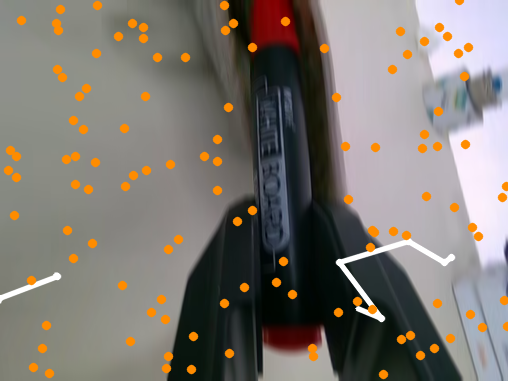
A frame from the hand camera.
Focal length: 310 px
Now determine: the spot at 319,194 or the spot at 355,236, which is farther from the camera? spot at 319,194
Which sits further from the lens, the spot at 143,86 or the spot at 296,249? spot at 143,86
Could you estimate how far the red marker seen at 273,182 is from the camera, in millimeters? 91
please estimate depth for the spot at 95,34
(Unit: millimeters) 137
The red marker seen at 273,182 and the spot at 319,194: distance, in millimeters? 25
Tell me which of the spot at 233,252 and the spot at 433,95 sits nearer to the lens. spot at 233,252
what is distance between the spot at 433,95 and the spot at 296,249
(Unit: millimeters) 502
